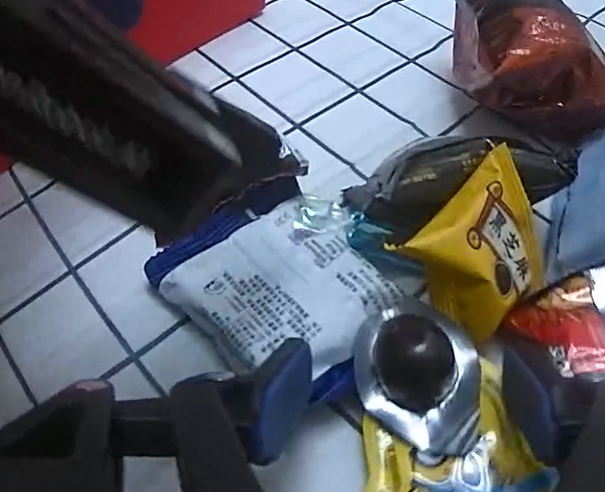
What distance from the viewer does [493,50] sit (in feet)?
0.680

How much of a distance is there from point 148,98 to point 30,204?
0.174 meters

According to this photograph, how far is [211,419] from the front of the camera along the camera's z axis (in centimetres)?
8.4

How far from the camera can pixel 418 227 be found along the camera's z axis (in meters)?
0.187

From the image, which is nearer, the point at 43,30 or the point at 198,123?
the point at 43,30

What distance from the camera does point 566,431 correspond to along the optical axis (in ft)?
0.275

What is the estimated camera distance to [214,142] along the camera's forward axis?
0.302 ft

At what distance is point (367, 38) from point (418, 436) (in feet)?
0.716

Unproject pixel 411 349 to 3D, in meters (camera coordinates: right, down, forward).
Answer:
(0.030, 0.029, 0.162)

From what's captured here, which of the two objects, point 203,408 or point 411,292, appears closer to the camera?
point 203,408

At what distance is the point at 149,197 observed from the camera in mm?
93

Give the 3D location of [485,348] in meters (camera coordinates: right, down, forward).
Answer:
(0.056, 0.033, 0.175)

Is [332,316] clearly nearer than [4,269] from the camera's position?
Yes

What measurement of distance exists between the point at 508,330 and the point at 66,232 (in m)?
0.168

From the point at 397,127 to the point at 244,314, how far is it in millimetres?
120

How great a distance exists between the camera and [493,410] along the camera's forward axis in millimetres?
150

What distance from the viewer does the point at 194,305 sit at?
187 mm
